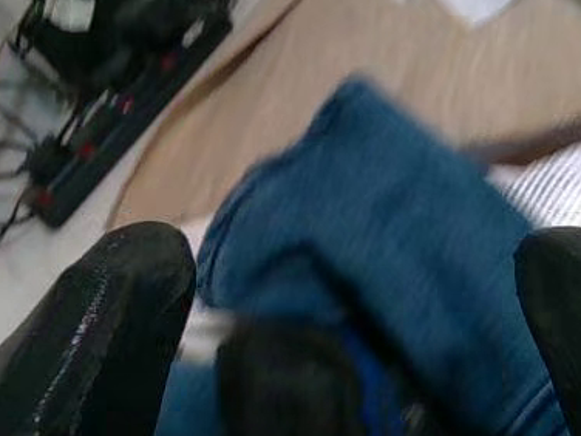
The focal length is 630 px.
Measure point (53, 364) to point (34, 40), straight line. Use millimeters. Use a full sentence.
Answer: A straight line from point (53, 364) to point (34, 40) would be 651 mm long.
Which is nearest the camera out of point (533, 136) and point (53, 364)? Use a full sentence.
Answer: Between point (53, 364) and point (533, 136), the nearer to the camera turns out to be point (53, 364).
How far back is point (34, 40) relative to point (297, 81), as seen by the camera? Use millimeters. Use a full sentence.
Answer: Taking point (297, 81) as the reference, point (34, 40) is farther away by 214 mm.
Report the depth value at point (45, 181). Use millimeters. Use a full sentence.
Answer: From the lens, point (45, 181) is about 553 mm away.
Where along the depth axis is point (530, 101), counting from the camera? Use millimeters. Use a full sentence.
Answer: The depth of point (530, 101) is 262 mm.
